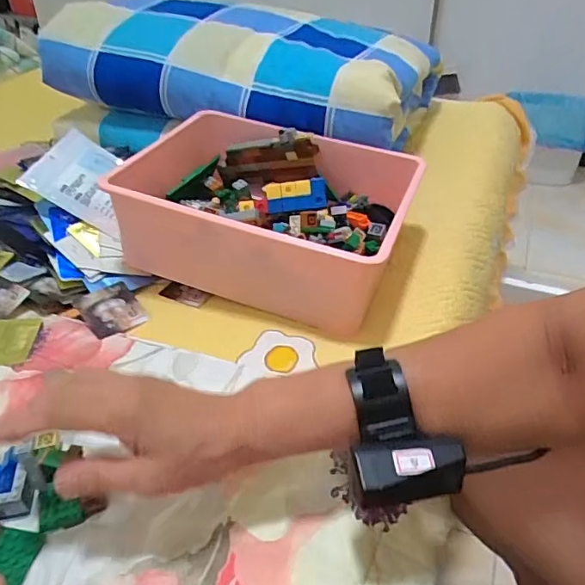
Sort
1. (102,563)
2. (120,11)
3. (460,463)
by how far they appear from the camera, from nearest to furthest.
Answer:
1. (460,463)
2. (102,563)
3. (120,11)

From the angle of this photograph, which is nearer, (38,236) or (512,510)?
(512,510)

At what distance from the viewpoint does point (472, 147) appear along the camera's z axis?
39.68 inches

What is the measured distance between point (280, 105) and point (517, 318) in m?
0.47

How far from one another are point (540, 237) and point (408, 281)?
3.778ft

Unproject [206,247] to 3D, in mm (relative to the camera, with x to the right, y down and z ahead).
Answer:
(-86, -46, 525)

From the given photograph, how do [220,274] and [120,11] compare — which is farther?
[120,11]

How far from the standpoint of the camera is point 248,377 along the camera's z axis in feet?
1.60

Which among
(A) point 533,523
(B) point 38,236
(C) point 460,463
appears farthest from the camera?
(B) point 38,236

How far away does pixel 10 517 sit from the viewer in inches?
15.37

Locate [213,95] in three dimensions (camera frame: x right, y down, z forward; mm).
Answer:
(-108, -271, 710)

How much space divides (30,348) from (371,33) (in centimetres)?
68.1

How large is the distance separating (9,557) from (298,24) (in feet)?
2.48

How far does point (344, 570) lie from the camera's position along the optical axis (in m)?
0.35

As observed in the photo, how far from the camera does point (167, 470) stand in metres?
0.32

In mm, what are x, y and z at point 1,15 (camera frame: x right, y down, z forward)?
(-1241, -1183, 2173)

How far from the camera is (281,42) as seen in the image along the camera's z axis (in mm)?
710

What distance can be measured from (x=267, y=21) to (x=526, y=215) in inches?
45.81

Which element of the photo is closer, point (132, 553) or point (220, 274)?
point (132, 553)

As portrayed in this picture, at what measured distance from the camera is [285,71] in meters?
0.68

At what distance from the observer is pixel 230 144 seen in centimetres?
67.8

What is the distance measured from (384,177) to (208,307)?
0.28m

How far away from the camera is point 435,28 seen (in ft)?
5.40
